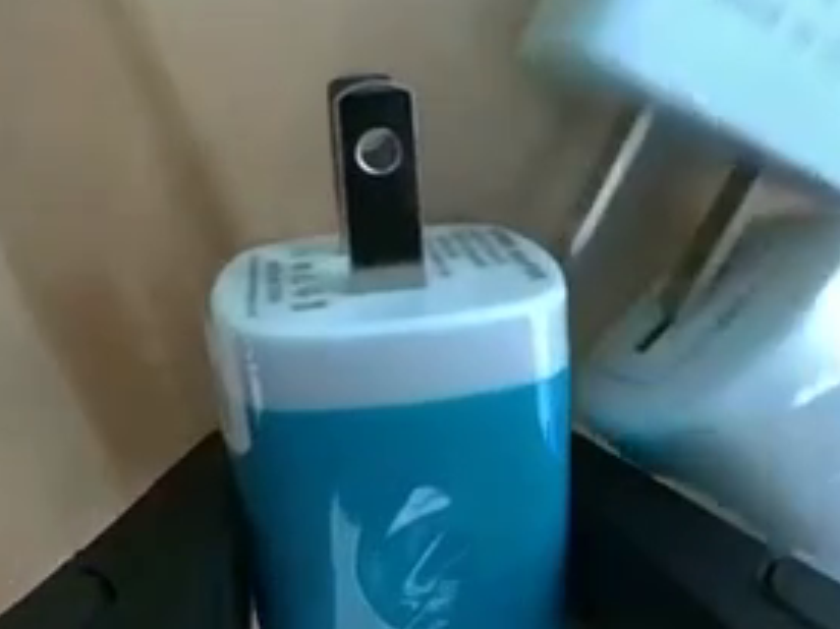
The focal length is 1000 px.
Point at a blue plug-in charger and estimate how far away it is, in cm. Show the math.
Pixel: (383, 325)
Edge pixels: (222, 392), (567, 378)
Apparent size = sqrt((567 - 222)^2 + (392 - 378)^2) = 345 px
Physical size: about 2.8 cm
Depth = focal length * physical size / apparent size = 1000 * 2.8 / 345 = 8.1 cm
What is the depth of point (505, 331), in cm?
7.6
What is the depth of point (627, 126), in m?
0.104
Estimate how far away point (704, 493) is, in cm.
8.8
